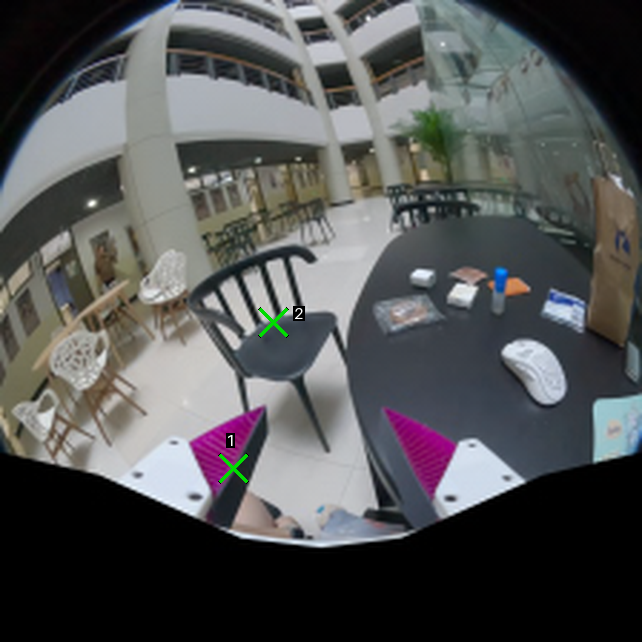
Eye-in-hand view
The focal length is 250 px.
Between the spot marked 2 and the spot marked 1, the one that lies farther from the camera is the spot marked 2.
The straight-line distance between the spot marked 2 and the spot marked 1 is 43.4 in.
